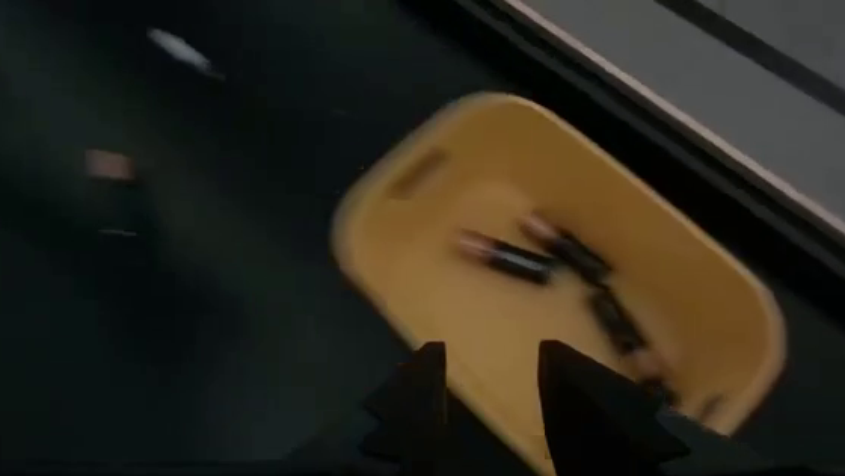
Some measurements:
In the direction the gripper is pointing, how far off is the yellow bin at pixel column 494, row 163? Use inches. 6
To grab the yellow bin, do I steer left or right? right
I want to point straight at the yellow bin. In my camera view, up or down? up
